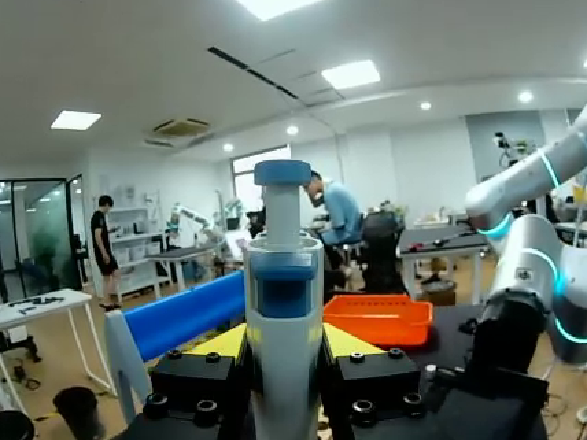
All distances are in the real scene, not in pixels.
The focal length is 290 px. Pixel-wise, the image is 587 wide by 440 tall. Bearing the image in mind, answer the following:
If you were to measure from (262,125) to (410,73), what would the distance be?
7.940 ft

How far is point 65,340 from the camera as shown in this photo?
2242mm

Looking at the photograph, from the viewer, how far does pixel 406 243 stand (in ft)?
7.054

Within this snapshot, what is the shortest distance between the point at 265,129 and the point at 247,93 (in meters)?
1.384

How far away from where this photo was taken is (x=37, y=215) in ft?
12.871

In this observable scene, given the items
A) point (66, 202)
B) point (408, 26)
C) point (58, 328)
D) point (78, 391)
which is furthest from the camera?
point (66, 202)

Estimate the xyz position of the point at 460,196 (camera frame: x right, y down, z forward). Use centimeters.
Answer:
(307.9, -42.5, 475.3)

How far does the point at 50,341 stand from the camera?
2148 mm

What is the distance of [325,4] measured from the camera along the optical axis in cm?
180.0

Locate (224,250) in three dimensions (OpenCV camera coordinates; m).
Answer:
(-0.733, 0.322, 3.027)

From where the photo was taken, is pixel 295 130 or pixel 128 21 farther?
pixel 295 130

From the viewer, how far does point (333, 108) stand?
411.8 centimetres

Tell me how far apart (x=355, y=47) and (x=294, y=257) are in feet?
9.973

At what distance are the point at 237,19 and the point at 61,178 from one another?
4933 millimetres

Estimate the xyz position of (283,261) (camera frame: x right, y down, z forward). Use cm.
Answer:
(-0.3, 1.2, 8.3)

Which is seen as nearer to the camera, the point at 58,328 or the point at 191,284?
the point at 58,328

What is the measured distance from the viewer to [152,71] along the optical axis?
7.767ft

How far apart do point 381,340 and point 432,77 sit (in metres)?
3.776

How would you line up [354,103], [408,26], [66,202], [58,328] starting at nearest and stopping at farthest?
[408,26]
[58,328]
[354,103]
[66,202]

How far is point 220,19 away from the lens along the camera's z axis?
71.90 inches

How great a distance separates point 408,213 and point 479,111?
2.430 m

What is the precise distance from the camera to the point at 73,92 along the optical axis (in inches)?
86.28
